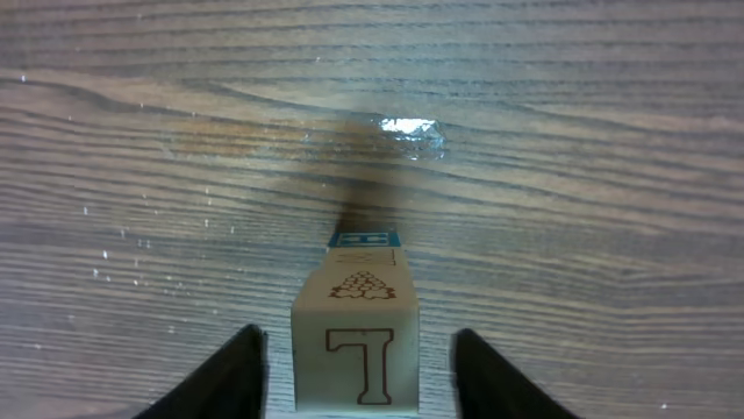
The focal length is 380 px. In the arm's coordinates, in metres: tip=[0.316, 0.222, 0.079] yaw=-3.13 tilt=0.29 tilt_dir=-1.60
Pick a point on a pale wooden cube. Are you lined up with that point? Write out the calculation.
Pale wooden cube: at (355, 310)
Going straight down, the gripper lands at: (367, 346)
Error right in the picture ≈ -0.004 m
Error up in the picture ≈ 0.012 m
Picture right, in the arm's axes = (cos(yaw), sin(yaw)) = (cos(-3.13), sin(-3.13)) = (-1.000, -0.012)
Picture up, in the arm's axes = (-sin(yaw), cos(yaw)) = (0.012, -1.000)
Move = error right * picture right + error up * picture up = -0.004 * (-1.000, -0.012) + 0.012 * (0.012, -1.000) = (0.004, -0.012) m
New position = tip + move = (0.316, 0.222) + (0.004, -0.012) = (0.320, 0.210) m
Length of the move = sqrt(0.004^2 + (-0.012)^2) = 0.013 m
Lined up (within 0.02 m)? 0.013 < 0.02, so yes
